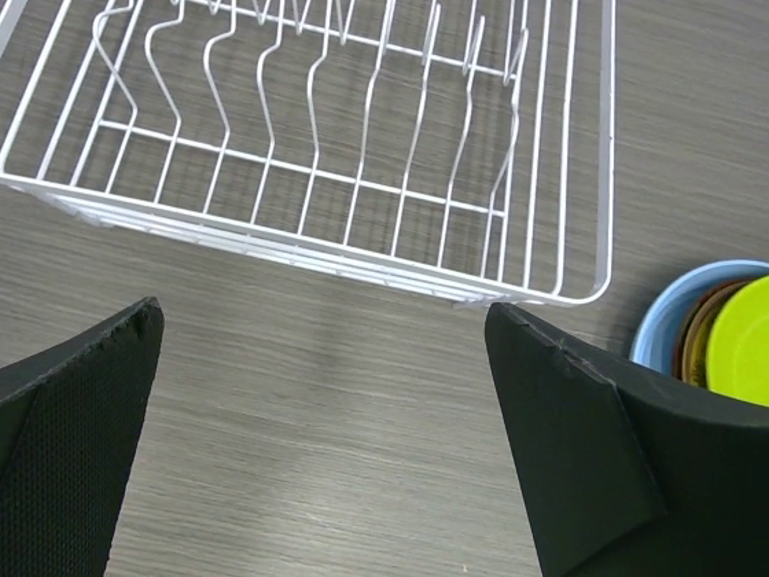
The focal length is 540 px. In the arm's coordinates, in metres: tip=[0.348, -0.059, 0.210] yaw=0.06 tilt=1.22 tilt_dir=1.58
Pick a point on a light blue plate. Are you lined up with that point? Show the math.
Light blue plate: at (657, 337)
Where the gripper would land if lowered straight down: (285, 385)
Gap right in the image ≈ 0.239 m
Gap up in the image ≈ 0.031 m
Image right, in the arm's axes = (cos(yaw), sin(yaw)) = (cos(0.06), sin(0.06)) = (0.998, 0.060)
Image up, in the arm's axes = (-sin(yaw), cos(yaw)) = (-0.060, 0.998)
Move = gap right × image right + gap up × image up = 0.239 × (0.998, 0.060) + 0.031 × (-0.060, 0.998) = (0.237, 0.045) m
Goal = tip + move = (0.348, -0.059) + (0.237, 0.045) = (0.585, -0.014) m
Distance to move = √(0.237² + 0.045²) = 0.241 m
Lined up (within 0.02 m)? 0.241 ≥ 0.02, so no
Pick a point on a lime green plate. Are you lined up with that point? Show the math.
Lime green plate: at (744, 337)
Where the gripper would land if lowered straight down: (285, 385)
Gap right in the image ≈ 0.297 m
Gap up in the image ≈ 0.031 m
Image right, in the arm's axes = (cos(yaw), sin(yaw)) = (cos(0.06), sin(0.06)) = (0.998, 0.060)
Image up, in the arm's axes = (-sin(yaw), cos(yaw)) = (-0.060, 0.998)
Move = gap right × image right + gap up × image up = 0.297 × (0.998, 0.060) + 0.031 × (-0.060, 0.998) = (0.295, 0.049) m
Goal = tip + move = (0.348, -0.059) + (0.295, 0.049) = (0.643, -0.010) m
Distance to move = √(0.295² + 0.049²) = 0.299 m
Lined up (within 0.02 m)? 0.299 ≥ 0.02, so no
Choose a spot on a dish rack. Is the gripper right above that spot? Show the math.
Dish rack: at (338, 96)
Where the gripper would land if lowered straight down: (285, 385)
Gap right in the image ≈ 0.030 m
Gap up in the image ≈ 0.204 m
Image right, in the arm's axes = (cos(yaw), sin(yaw)) = (cos(0.06), sin(0.06)) = (0.998, 0.060)
Image up, in the arm's axes = (-sin(yaw), cos(yaw)) = (-0.060, 0.998)
Move = gap right × image right + gap up × image up = 0.030 × (0.998, 0.060) + 0.204 × (-0.060, 0.998) = (0.018, 0.205) m
Goal = tip + move = (0.348, -0.059) + (0.018, 0.205) = (0.366, 0.146) m
Distance to move = √(0.018² + 0.205²) = 0.206 m
Lined up (within 0.02 m)? 0.206 ≥ 0.02, so no
